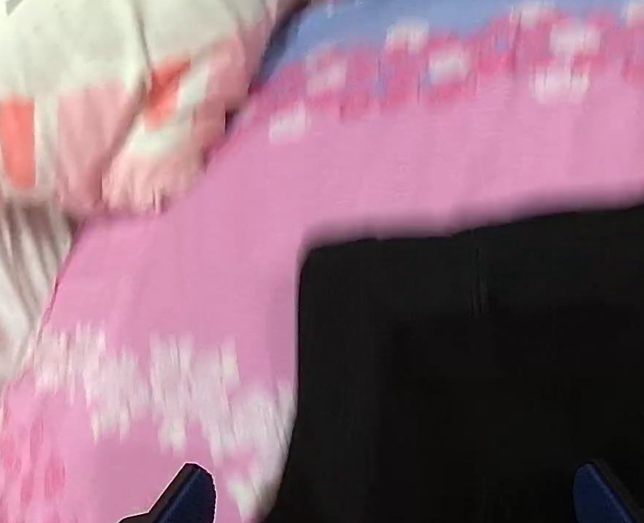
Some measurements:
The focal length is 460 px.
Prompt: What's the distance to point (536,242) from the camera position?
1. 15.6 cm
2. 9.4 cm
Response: 1.

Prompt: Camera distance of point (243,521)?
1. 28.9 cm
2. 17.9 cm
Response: 2.

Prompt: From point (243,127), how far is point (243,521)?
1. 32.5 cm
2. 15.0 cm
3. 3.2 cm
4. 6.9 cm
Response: 1.

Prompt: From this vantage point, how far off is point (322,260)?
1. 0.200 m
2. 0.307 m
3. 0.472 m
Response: 1.

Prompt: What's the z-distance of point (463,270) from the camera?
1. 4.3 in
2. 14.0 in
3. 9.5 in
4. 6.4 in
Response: 4.

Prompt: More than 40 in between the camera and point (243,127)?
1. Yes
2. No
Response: 2.

